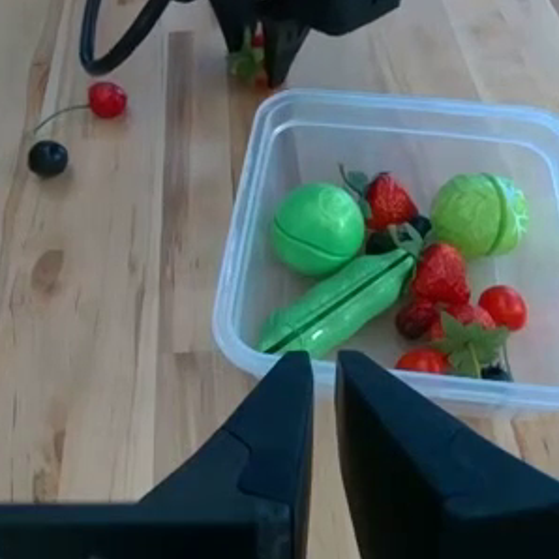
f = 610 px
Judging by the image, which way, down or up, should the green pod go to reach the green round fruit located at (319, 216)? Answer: up
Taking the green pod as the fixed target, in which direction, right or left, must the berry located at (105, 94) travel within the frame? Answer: right
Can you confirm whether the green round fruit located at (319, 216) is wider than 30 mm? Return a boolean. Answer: true
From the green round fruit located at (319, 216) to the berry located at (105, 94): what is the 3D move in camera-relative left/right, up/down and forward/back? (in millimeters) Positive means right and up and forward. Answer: -152, +102, +99
